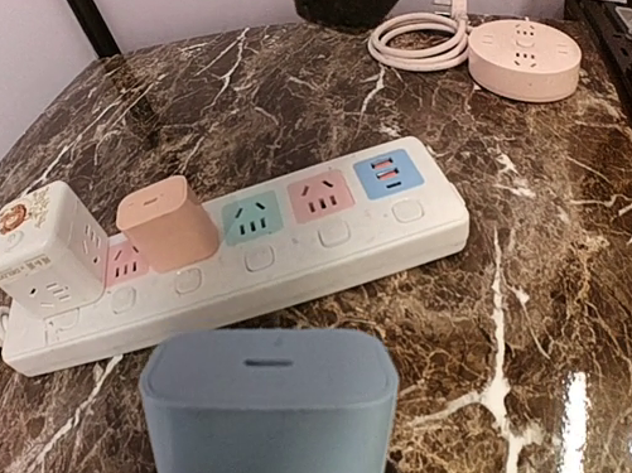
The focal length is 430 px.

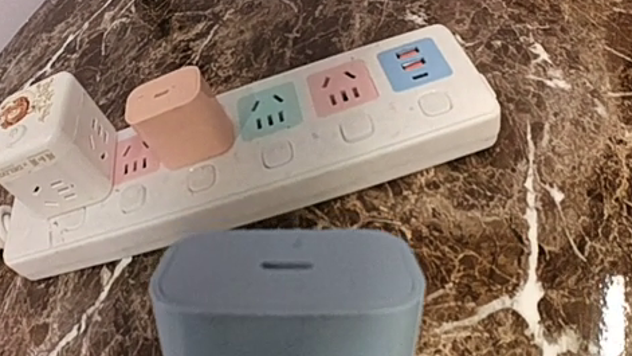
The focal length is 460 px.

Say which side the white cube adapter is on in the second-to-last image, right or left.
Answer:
left
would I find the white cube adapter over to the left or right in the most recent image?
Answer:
left
